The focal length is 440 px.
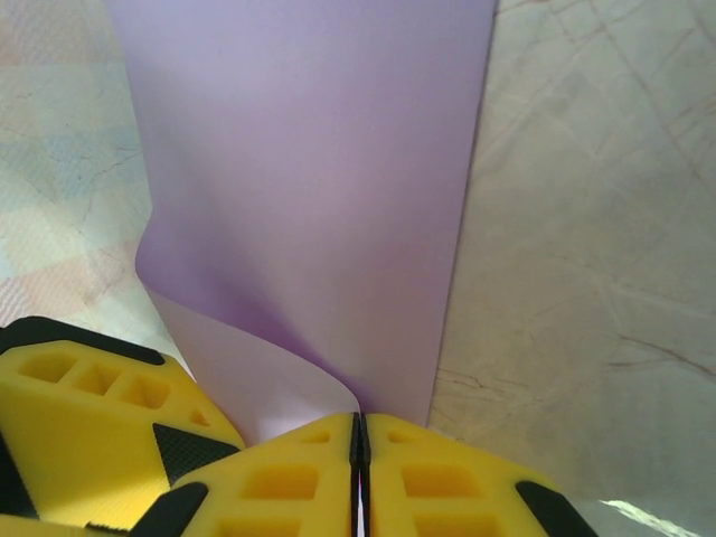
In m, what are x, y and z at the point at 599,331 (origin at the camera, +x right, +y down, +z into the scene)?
(0.036, 0.009, 0.064)

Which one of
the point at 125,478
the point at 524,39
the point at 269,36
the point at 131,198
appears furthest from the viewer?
the point at 131,198

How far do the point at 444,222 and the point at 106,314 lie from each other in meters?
0.180

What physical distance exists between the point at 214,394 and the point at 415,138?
0.086m

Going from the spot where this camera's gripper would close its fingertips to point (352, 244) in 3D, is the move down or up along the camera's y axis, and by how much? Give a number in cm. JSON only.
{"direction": "up", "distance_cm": 4.0}

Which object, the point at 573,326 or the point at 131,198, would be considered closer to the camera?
the point at 573,326

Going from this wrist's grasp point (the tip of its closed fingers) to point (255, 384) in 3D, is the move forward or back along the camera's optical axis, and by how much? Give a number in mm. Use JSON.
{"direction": "forward", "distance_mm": 22}

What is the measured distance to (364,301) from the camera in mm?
90

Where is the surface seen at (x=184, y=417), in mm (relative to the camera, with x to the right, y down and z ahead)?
(-40, 35, 103)

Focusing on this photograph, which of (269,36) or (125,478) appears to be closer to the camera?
(269,36)

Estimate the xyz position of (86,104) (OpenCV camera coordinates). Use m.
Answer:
(-0.083, -0.052, 0.136)

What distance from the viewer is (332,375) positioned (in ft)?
0.334

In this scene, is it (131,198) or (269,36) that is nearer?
(269,36)

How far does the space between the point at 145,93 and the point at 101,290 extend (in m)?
0.110

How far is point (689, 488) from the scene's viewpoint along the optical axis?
2.52 inches

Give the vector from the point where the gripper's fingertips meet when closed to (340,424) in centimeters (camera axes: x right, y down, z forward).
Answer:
(-0.4, -0.6, -1.0)

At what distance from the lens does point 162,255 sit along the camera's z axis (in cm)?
13.1

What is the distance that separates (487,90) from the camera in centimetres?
6.1

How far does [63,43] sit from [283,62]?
0.093 metres

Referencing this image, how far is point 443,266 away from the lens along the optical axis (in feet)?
0.250

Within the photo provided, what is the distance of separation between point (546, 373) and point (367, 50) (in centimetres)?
6.0

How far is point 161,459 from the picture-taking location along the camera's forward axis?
10.2cm

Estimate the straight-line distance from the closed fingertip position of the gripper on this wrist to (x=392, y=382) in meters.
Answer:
0.013

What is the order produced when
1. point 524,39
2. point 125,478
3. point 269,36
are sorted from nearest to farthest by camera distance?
point 524,39
point 269,36
point 125,478

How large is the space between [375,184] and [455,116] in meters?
0.019

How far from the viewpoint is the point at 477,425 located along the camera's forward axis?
0.085 metres

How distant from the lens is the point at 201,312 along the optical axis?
0.416 feet
